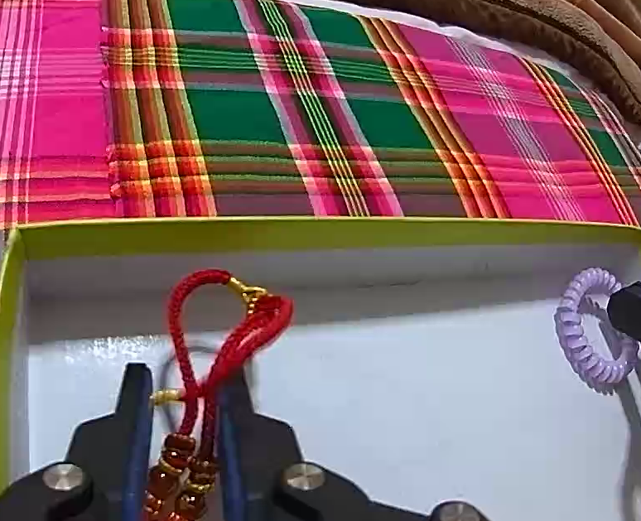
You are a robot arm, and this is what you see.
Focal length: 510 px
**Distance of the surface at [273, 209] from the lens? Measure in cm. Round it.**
~18 cm.

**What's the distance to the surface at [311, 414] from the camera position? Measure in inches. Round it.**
~5 in.

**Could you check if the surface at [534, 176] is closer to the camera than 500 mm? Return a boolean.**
True

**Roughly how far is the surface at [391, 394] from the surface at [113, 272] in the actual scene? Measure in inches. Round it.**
~4 in.

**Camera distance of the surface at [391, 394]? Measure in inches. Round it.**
~6 in.

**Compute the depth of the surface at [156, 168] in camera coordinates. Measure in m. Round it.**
~0.17 m.

